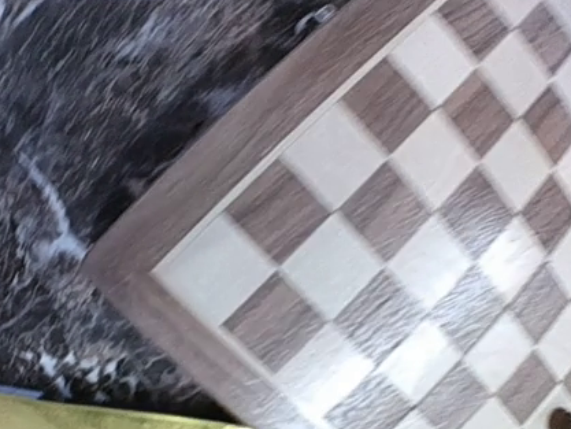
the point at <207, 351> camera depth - 17.3 centimetres
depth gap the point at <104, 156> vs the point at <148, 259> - 2.7 centimetres
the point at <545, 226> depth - 19.6 centimetres
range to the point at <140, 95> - 19.7 centimetres
